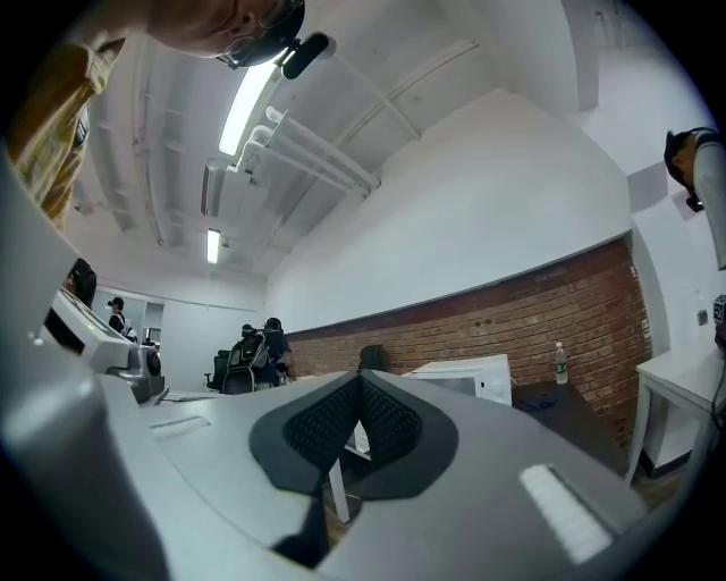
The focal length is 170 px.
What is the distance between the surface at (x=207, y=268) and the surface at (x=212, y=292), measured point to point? 66.9 centimetres
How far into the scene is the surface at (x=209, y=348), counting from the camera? 317.9 centimetres
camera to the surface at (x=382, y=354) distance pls 150.2 centimetres
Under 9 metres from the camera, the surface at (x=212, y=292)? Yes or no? yes
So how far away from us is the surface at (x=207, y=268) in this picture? 359.7 centimetres
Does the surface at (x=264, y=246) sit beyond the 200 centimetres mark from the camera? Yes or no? yes
